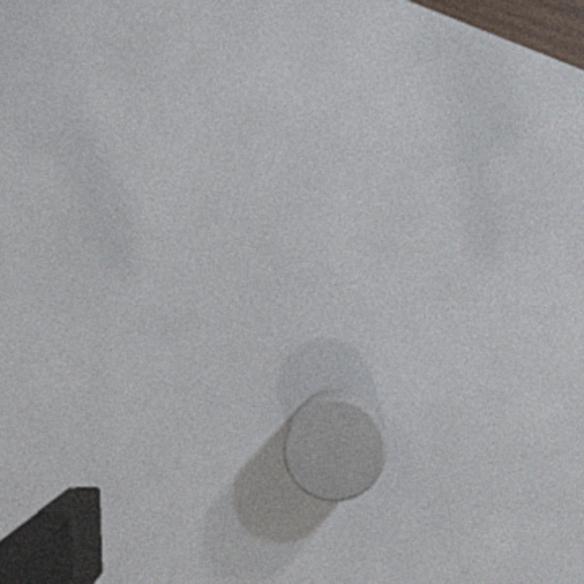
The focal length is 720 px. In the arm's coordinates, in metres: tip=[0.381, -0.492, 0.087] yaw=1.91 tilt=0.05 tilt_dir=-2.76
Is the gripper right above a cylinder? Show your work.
Cylinder: pixel (336, 445)
Where the gripper would land: (355, 450)
Error right in the image ~ -0.006 m
Error up in the image ~ 0.001 m
Image right, in the arm's axes = (cos(yaw), sin(yaw)) = (cos(1.91), sin(1.91)) = (-0.333, 0.943)
Image up, in the arm's axes = (-sin(yaw), cos(yaw)) = (-0.943, -0.333)
Move = error right * image right + error up * image up = -0.006 * (-0.333, 0.943) + 0.001 * (-0.943, -0.333) = (0.001, -0.006) m
Target = tip + move = (0.381, -0.492) + (0.001, -0.006) = (0.382, -0.498) m
Length of the move = sqrt(0.001**2 + (-0.006)**2) = 0.006 m
Lined up (within 0.02 m)? 0.006 < 0.02, so yes
